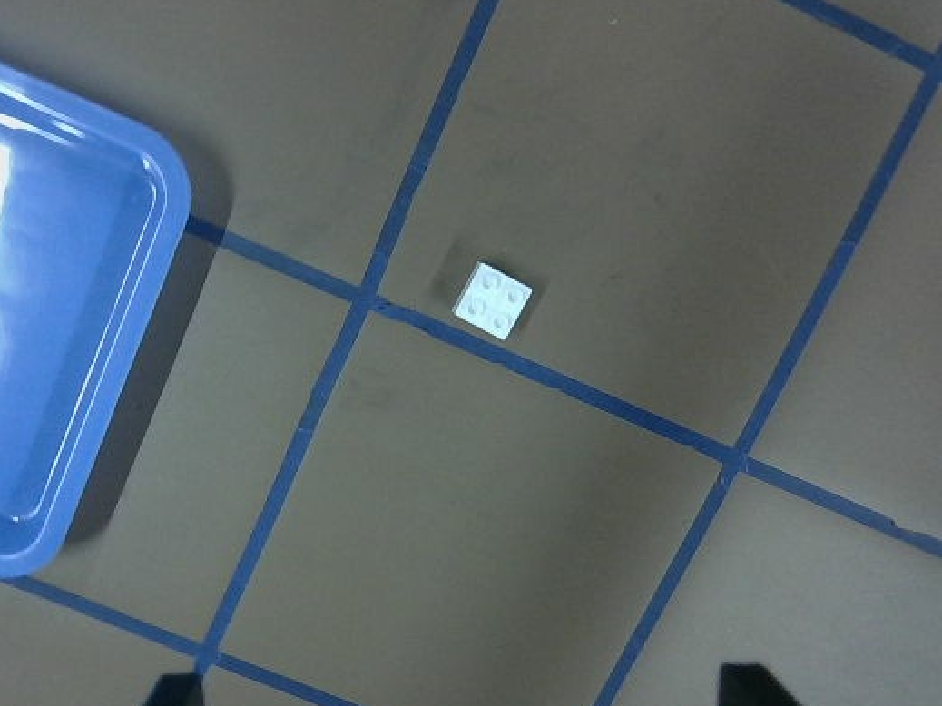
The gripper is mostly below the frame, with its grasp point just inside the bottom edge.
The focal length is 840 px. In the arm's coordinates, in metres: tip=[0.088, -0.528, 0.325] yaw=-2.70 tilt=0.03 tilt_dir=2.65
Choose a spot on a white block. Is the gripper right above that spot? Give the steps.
White block: at (492, 298)
Where the gripper would land: (406, 409)
Offset right in the picture ≈ 0.048 m
Offset up in the picture ≈ 0.064 m
Picture right, in the arm's axes = (cos(yaw), sin(yaw)) = (cos(-2.70), sin(-2.70)) = (-0.904, -0.427)
Picture up, in the arm's axes = (-sin(yaw), cos(yaw)) = (0.427, -0.904)
Move = offset right · picture right + offset up · picture up = 0.048 · (-0.904, -0.427) + 0.064 · (0.427, -0.904) = (-0.016, -0.078) m
New position = tip + move = (0.088, -0.528) + (-0.016, -0.078) = (0.072, -0.606) m
Distance to move = √((-0.016)² + (-0.078)²) = 0.080 m
Lined up (within 0.02 m)? 0.080 ≥ 0.02, so no
